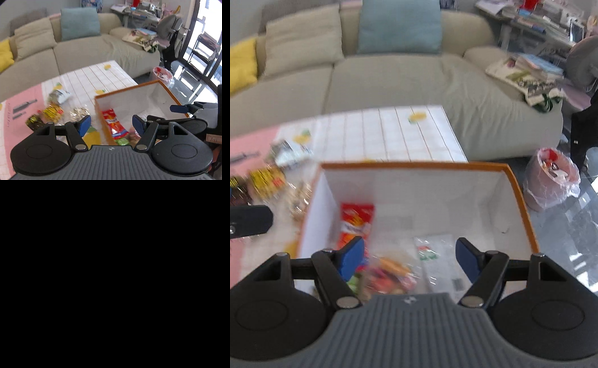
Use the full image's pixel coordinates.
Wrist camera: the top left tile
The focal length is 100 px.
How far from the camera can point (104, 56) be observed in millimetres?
744

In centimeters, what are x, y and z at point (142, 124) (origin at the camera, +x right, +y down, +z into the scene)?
(3.3, 3.4, 10.3)

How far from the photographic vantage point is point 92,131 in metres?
0.368

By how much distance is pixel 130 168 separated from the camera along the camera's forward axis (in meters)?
0.042

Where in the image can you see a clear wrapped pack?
(79,113)

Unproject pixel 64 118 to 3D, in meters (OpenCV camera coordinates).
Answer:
(-0.194, 0.109, 0.387)

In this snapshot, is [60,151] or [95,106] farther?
[95,106]

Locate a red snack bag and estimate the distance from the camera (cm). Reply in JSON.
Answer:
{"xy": [115, 124], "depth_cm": 37.1}

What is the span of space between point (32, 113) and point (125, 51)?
2.687ft

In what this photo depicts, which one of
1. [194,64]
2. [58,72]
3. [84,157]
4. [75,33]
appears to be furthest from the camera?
[194,64]

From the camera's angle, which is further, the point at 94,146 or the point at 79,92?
the point at 79,92

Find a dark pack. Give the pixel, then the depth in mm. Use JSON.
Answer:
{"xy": [34, 121], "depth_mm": 309}

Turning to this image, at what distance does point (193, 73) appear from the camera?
5.182 ft

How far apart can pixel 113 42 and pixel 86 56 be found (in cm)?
34.2

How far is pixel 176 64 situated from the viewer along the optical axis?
1786 millimetres

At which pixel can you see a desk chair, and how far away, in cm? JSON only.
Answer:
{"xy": [170, 31], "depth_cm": 93.6}

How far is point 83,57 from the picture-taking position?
27.82 inches

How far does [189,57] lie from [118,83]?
1980 mm

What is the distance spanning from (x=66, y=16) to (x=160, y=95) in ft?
3.777

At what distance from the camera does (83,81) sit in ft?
1.790

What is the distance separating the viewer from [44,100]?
0.437m

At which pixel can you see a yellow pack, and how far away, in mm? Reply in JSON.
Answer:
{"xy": [52, 112], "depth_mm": 367}

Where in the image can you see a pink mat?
(21, 108)
